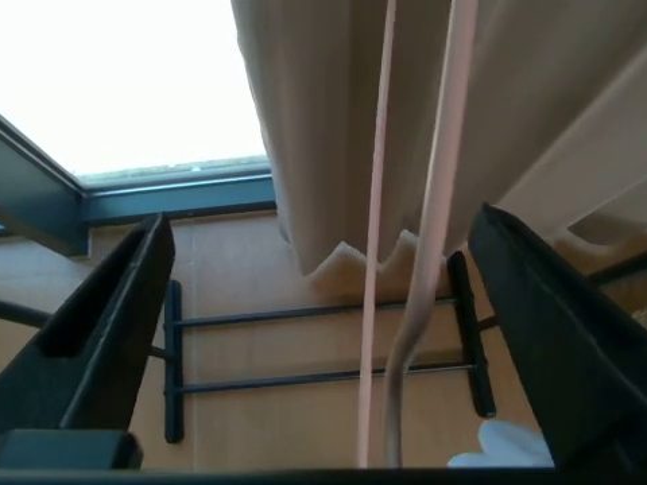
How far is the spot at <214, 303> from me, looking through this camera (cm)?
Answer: 113.8 centimetres
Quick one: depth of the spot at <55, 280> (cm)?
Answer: 117.6 centimetres
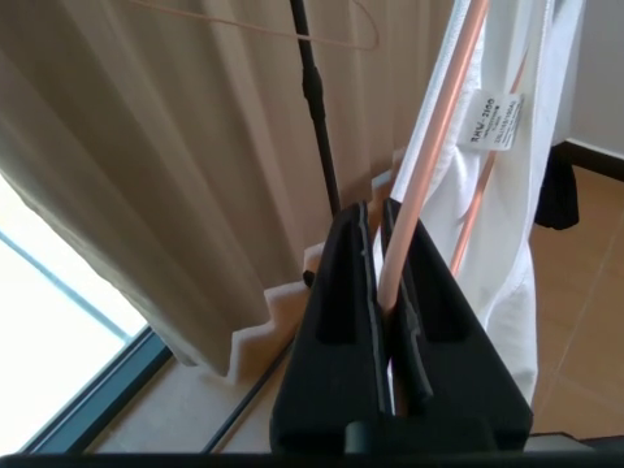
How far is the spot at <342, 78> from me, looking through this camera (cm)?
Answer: 105.8 centimetres
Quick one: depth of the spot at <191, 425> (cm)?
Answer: 119.1 centimetres
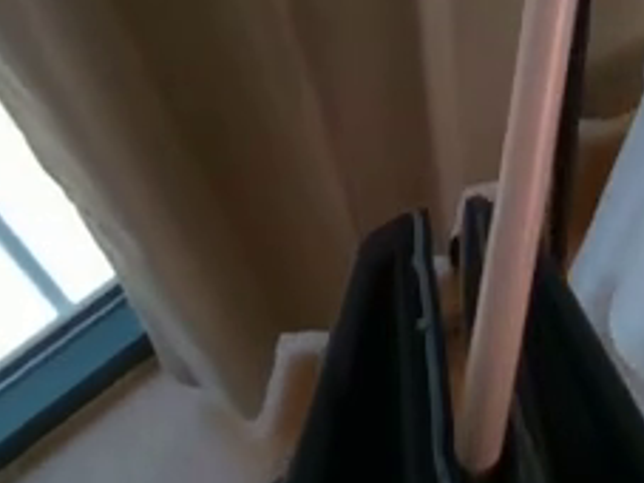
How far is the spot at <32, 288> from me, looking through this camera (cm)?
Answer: 131.2 centimetres
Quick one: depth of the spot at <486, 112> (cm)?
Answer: 118.8 centimetres
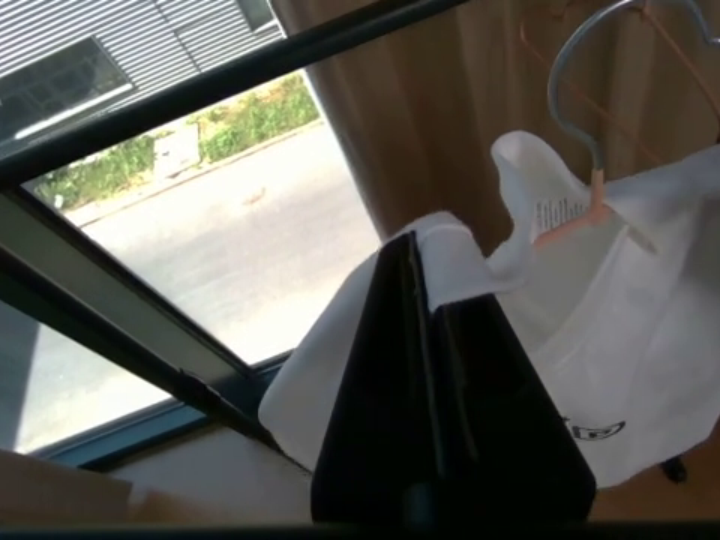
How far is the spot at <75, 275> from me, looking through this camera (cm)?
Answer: 52.5 centimetres
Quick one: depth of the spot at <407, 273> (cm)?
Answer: 10.7 centimetres
